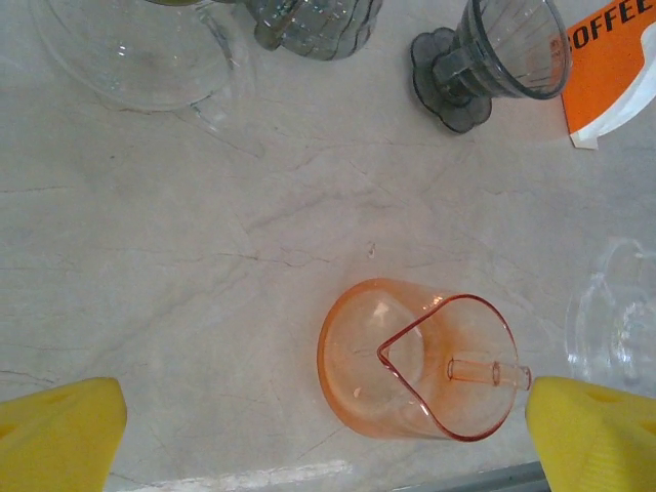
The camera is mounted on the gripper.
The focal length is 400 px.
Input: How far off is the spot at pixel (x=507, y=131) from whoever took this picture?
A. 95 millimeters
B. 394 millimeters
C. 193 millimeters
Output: B.
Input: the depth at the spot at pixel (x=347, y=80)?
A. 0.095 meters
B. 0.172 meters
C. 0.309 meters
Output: C.
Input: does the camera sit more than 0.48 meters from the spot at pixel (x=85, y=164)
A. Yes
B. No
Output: B.
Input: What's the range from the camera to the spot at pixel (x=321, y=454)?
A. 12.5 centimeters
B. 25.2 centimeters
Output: B.
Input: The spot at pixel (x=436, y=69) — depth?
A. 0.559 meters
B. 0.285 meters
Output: B.
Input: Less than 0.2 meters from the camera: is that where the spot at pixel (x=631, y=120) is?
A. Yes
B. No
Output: B.
